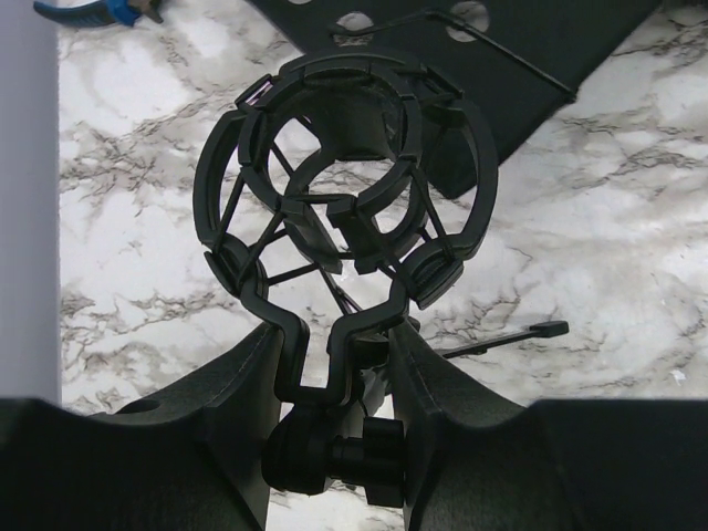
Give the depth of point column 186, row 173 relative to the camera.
0.357 m.
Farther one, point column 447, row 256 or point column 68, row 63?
Point column 68, row 63.
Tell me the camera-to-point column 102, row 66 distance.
0.386 m.
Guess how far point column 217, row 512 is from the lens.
0.074 m.
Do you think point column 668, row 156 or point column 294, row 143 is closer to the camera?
Point column 668, row 156.
